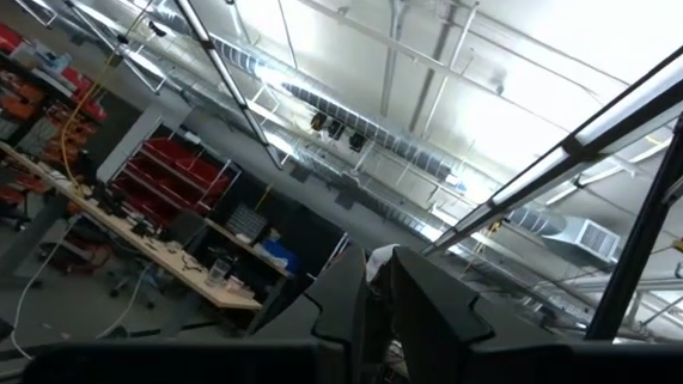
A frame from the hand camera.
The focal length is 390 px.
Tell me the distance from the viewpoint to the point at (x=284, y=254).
Estimated at 472 cm.
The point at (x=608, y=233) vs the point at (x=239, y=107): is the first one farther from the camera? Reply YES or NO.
NO
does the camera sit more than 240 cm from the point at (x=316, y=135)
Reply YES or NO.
YES
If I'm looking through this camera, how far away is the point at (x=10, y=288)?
It's 244 cm away.
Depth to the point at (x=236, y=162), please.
About 505 cm.
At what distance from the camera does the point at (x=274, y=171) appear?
I'd estimate 510 cm.
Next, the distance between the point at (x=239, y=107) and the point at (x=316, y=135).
~101 cm
